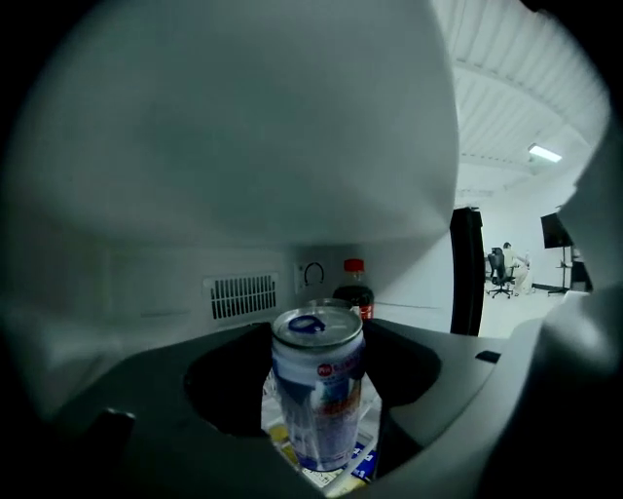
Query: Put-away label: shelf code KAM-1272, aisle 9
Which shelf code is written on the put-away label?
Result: The shelf code is KAM-1272.
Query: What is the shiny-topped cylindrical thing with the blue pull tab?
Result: It is a drink can with a printed label.
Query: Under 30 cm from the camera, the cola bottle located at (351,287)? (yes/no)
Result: yes
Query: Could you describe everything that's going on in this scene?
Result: A wide-angle view looks into a pale, enclosed compartment with a vent grille on its back wall, where a dark gripper is around a drink can with a blue pull tab. A bottle of dark liquid with a red cap stands behind the can. Off to the right, the view opens onto a bright white room with an office chair, a person and a dark screen.
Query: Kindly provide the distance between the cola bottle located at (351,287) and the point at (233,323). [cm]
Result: Roughly 16.6 cm.
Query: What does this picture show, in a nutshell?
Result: A robot gripper is at a drink can inside a pale compartment, with a bright room visible to the right.
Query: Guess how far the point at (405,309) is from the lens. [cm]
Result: Its depth is about 19.0 cm.
